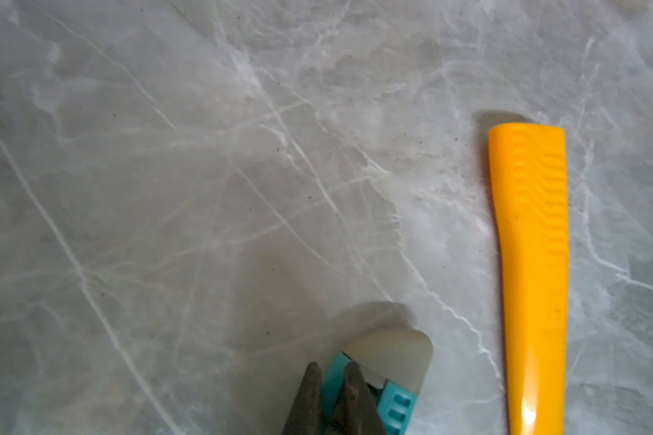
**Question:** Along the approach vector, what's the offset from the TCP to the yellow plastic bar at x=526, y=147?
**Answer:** roughly 5.7 centimetres

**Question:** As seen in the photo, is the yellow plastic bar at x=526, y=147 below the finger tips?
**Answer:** no

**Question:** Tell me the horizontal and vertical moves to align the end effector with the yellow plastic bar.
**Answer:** 8.7 centimetres to the right, then 6.7 centimetres up

